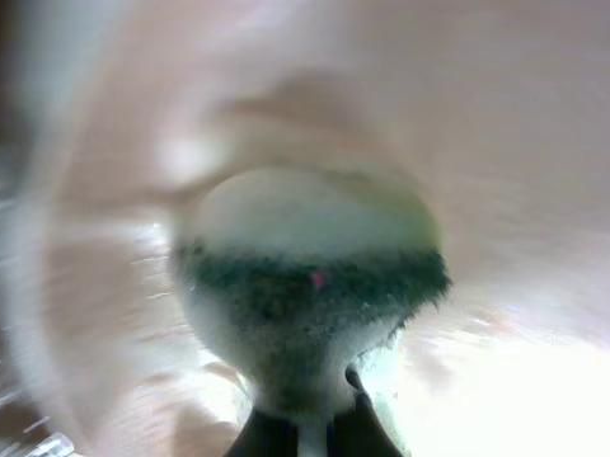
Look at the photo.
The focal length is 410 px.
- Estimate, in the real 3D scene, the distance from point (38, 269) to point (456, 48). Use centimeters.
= 9.8
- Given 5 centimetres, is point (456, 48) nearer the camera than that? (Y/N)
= N.
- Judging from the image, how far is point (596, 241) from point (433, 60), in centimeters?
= 5.7
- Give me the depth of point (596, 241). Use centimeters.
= 9.1
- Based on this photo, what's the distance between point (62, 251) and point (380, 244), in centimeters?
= 6.8
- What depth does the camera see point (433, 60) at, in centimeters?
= 7.5
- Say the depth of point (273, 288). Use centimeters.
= 8.6
